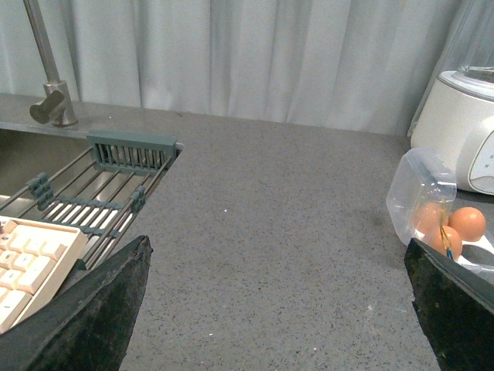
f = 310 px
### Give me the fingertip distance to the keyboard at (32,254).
About 31.9 centimeters

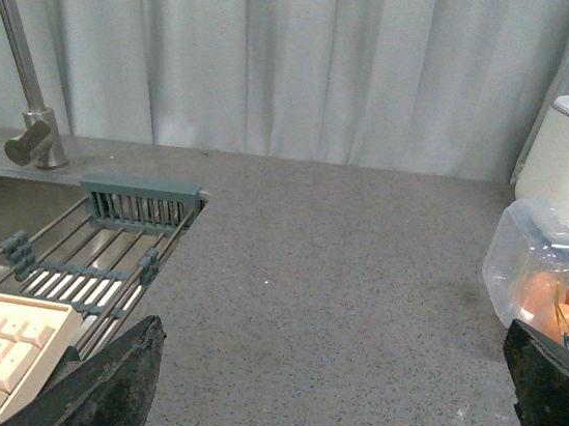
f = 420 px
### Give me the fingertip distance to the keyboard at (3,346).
About 31.5 centimeters

